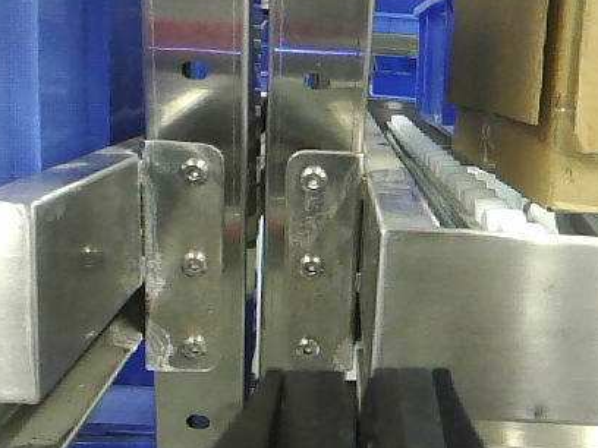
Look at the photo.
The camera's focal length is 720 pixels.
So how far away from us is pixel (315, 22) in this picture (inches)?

13.0 inches

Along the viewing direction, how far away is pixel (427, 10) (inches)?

34.1 inches

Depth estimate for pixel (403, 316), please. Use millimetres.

249 millimetres

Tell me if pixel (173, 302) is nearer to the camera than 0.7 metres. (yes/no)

yes

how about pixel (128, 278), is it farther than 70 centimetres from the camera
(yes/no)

no

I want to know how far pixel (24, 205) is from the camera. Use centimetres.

23.7 centimetres

